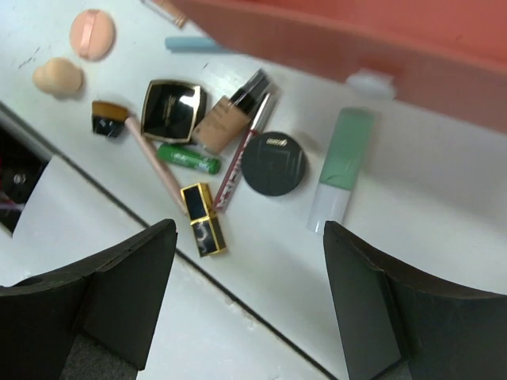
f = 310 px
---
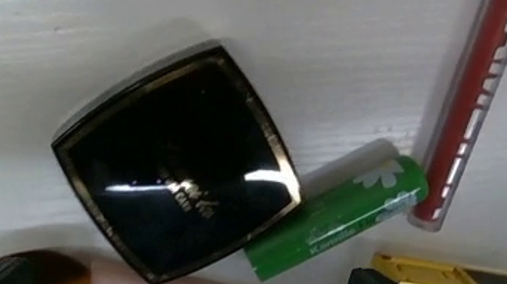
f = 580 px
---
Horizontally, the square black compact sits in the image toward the left.
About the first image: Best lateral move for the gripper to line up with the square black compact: left.
